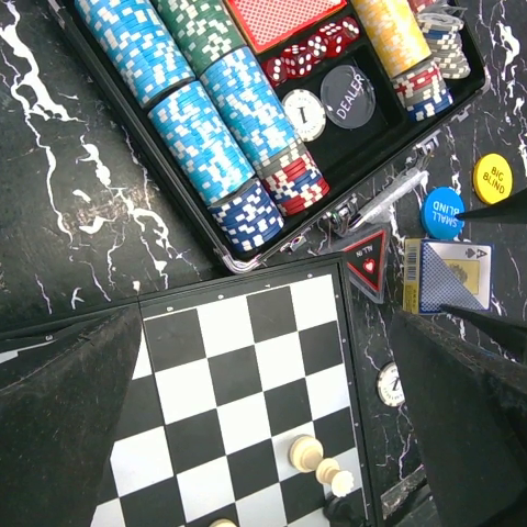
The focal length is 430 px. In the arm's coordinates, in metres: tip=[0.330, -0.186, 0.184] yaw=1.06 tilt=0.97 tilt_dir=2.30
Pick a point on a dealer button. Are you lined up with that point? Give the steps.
Dealer button: at (349, 97)
Where the gripper would land if lowered straight down: (172, 299)
Offset right in the image ≈ 0.141 m
Offset up in the image ≈ 0.160 m
Image right, in the arm's axes = (cos(yaw), sin(yaw)) = (cos(1.06), sin(1.06)) = (0.489, 0.872)
Image up, in the arm's axes = (-sin(yaw), cos(yaw)) = (-0.872, 0.489)
Move = offset right × image right + offset up × image up = 0.141 × (0.489, 0.872) + 0.160 × (-0.872, 0.489) = (-0.071, 0.201) m
New position = tip + move = (0.330, -0.186) + (-0.071, 0.201) = (0.259, 0.015) m
Distance to move = √((-0.071)² + 0.201²) = 0.213 m
Lined up (within 0.02 m)? 0.213 ≥ 0.02, so no
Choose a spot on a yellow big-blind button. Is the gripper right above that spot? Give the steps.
Yellow big-blind button: at (493, 176)
Where the gripper would land if lowered straight down: (172, 299)
Offset right in the image ≈ 0.319 m
Offset up in the image ≈ 0.117 m
Image right, in the arm's axes = (cos(yaw), sin(yaw)) = (cos(1.06), sin(1.06)) = (0.489, 0.872)
Image up, in the arm's axes = (-sin(yaw), cos(yaw)) = (-0.872, 0.489)
Move = offset right × image right + offset up × image up = 0.319 × (0.489, 0.872) + 0.117 × (-0.872, 0.489) = (0.054, 0.335) m
New position = tip + move = (0.330, -0.186) + (0.054, 0.335) = (0.384, 0.149) m
Distance to move = √(0.054² + 0.335²) = 0.339 m
Lined up (within 0.02 m)? 0.339 ≥ 0.02, so no
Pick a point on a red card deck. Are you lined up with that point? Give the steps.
Red card deck: at (279, 18)
Where the gripper would land if lowered straight down: (172, 299)
Offset right in the image ≈ 0.070 m
Offset up in the image ≈ 0.198 m
Image right, in the arm's axes = (cos(yaw), sin(yaw)) = (cos(1.06), sin(1.06)) = (0.489, 0.872)
Image up, in the arm's axes = (-sin(yaw), cos(yaw)) = (-0.872, 0.489)
Move = offset right × image right + offset up × image up = 0.070 × (0.489, 0.872) + 0.198 × (-0.872, 0.489) = (-0.138, 0.158) m
New position = tip + move = (0.330, -0.186) + (-0.138, 0.158) = (0.192, -0.028) m
Distance to move = √((-0.138)² + 0.158²) = 0.210 m
Lined up (within 0.02 m)? 0.210 ≥ 0.02, so no
